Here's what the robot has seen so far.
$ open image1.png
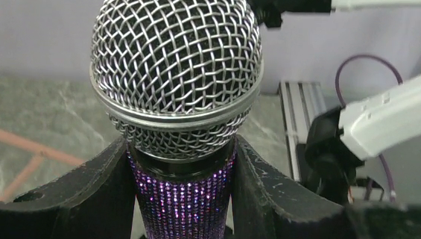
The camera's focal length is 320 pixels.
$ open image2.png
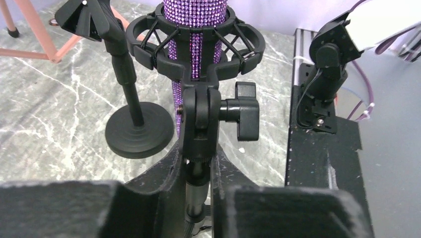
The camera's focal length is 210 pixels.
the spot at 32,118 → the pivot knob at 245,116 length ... 412 mm
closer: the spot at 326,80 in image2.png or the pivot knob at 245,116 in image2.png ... the pivot knob at 245,116 in image2.png
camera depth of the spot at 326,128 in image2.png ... 382 mm
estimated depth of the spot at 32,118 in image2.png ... 359 mm
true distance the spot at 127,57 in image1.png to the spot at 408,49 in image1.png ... 751 mm
